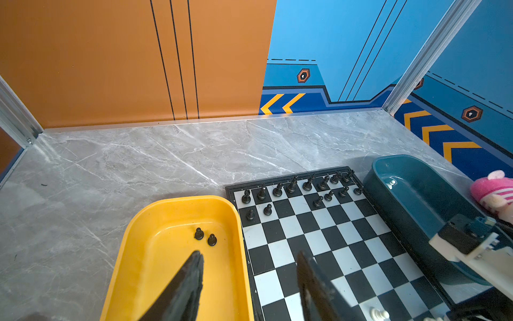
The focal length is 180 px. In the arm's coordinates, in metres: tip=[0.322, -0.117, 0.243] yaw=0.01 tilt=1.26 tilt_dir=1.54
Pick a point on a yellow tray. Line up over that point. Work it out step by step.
Yellow tray: pixel (159, 243)
Where the gripper would land: (226, 320)
Offset right in the image: about -0.121 m
Offset up in the image: about 0.092 m
Image right, in the arm's axes = (cos(yaw), sin(yaw)) = (cos(0.01), sin(0.01)) = (1.000, 0.010)
Image up, in the arm's axes = (-sin(yaw), cos(yaw)) = (-0.010, 1.000)
Move = offset right * image right + offset up * image up = -0.121 * (1.000, 0.010) + 0.092 * (-0.010, 1.000) = (-0.122, 0.091) m
New position = tip + move = (0.322, -0.117) + (-0.122, 0.091) = (0.200, -0.026) m
Length of the move = sqrt((-0.122)^2 + 0.091^2) = 0.152 m
Lined up already (within 0.02 m)? 0.152 >= 0.02, so no
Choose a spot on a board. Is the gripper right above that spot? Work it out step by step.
Board: pixel (341, 233)
Where the gripper would land: (226, 320)
Offset right in the image: about 0.203 m
Offset up in the image: about 0.114 m
Image right, in the arm's axes = (cos(yaw), sin(yaw)) = (cos(0.01), sin(0.01)) = (1.000, 0.010)
Image up, in the arm's axes = (-sin(yaw), cos(yaw)) = (-0.010, 1.000)
Move = offset right * image right + offset up * image up = 0.203 * (1.000, 0.010) + 0.114 * (-0.010, 1.000) = (0.202, 0.116) m
New position = tip + move = (0.322, -0.117) + (0.202, 0.116) = (0.524, -0.001) m
Length of the move = sqrt(0.202^2 + 0.116^2) = 0.233 m
Lined up (within 0.02 m)? 0.233 >= 0.02, so no
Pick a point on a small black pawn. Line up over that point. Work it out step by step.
Small black pawn: pixel (246, 198)
Where the gripper would land: (226, 320)
Offset right in the image: about 0.024 m
Offset up in the image: about 0.169 m
Image right, in the arm's axes = (cos(yaw), sin(yaw)) = (cos(0.01), sin(0.01)) = (1.000, 0.010)
Image up, in the arm's axes = (-sin(yaw), cos(yaw)) = (-0.010, 1.000)
Move = offset right * image right + offset up * image up = 0.024 * (1.000, 0.010) + 0.169 * (-0.010, 1.000) = (0.022, 0.169) m
New position = tip + move = (0.322, -0.117) + (0.022, 0.169) = (0.344, 0.052) m
Length of the move = sqrt(0.022^2 + 0.169^2) = 0.170 m
Lined up already (within 0.02 m)? 0.170 >= 0.02, so no
